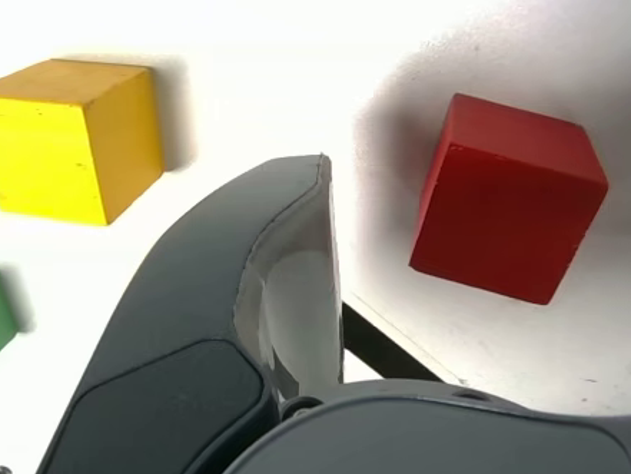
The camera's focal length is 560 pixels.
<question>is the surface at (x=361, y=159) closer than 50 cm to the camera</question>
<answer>Yes</answer>
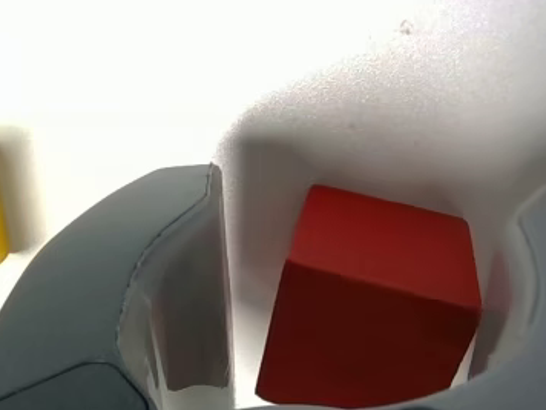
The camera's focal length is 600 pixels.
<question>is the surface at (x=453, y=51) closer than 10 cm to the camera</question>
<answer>No</answer>
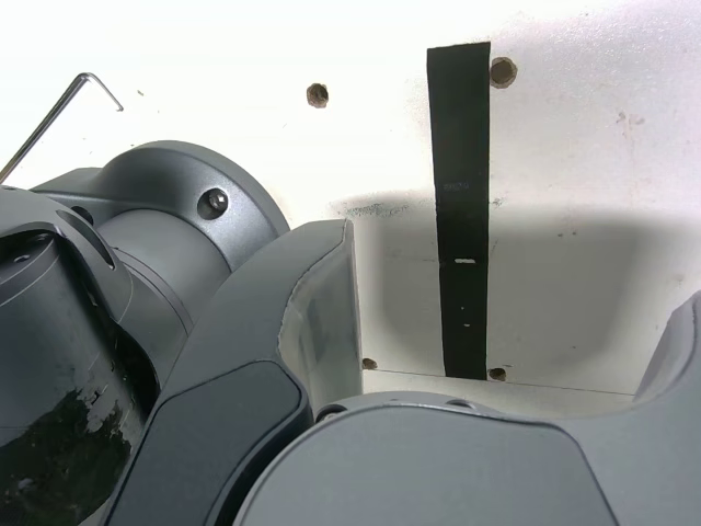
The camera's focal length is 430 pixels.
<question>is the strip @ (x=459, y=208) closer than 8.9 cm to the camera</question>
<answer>No</answer>
